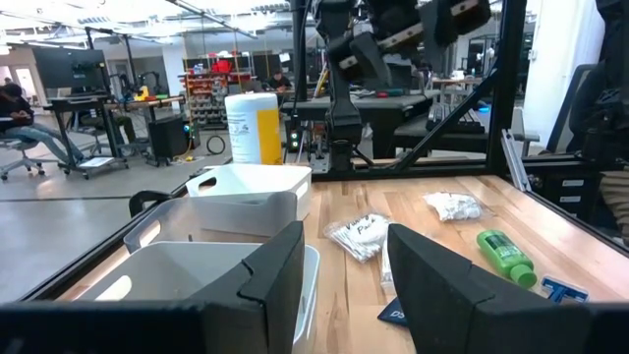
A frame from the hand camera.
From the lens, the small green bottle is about 0.342 m away.
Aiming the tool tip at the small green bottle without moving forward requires 0.198 m right and 0.144 m down.
